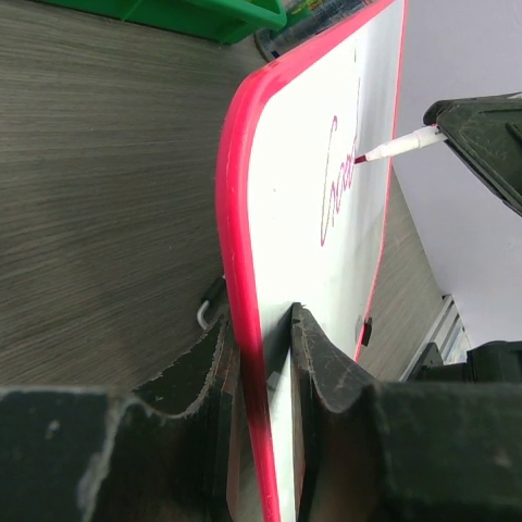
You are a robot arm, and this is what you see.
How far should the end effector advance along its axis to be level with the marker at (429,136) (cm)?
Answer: 11.4
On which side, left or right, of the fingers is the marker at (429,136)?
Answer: right
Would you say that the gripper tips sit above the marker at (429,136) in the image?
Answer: no
